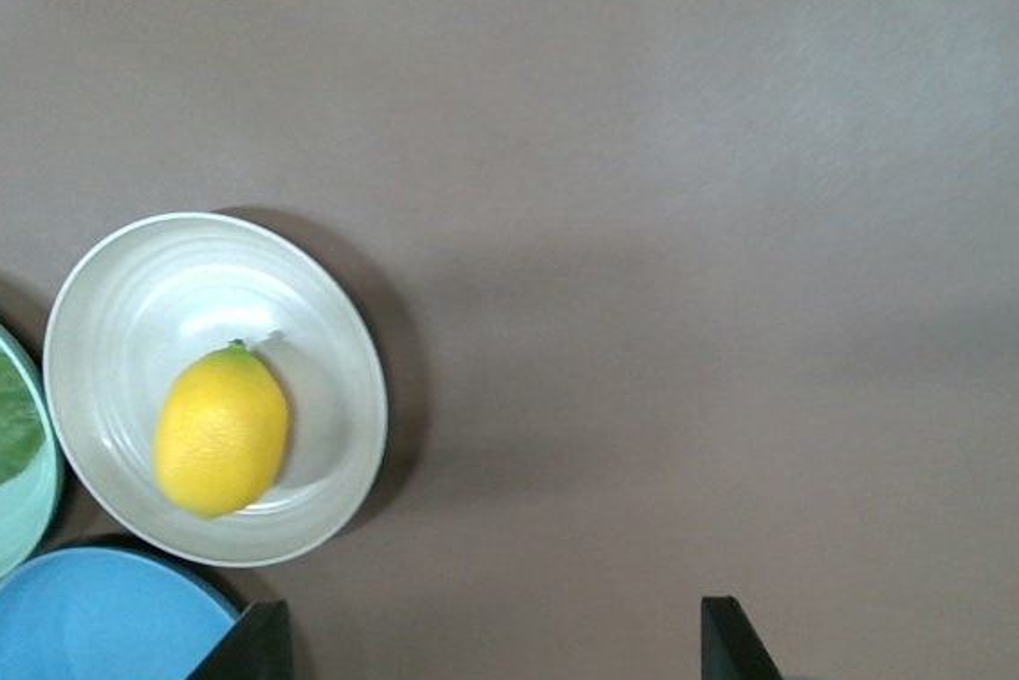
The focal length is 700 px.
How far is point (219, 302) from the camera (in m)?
0.380
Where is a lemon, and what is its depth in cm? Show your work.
Pixel: (220, 431)
Opposite edges: (163, 493), (275, 381)
Size in pixels = sqrt((275 - 163)^2 + (493 - 381)^2) = 158 px
Actual size ≈ 7.6 cm
Depth = focal length * actual size / size in pixels = 700 * 7.6 / 158 = 33.7 cm
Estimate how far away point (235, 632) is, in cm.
13.3
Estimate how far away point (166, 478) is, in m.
0.342
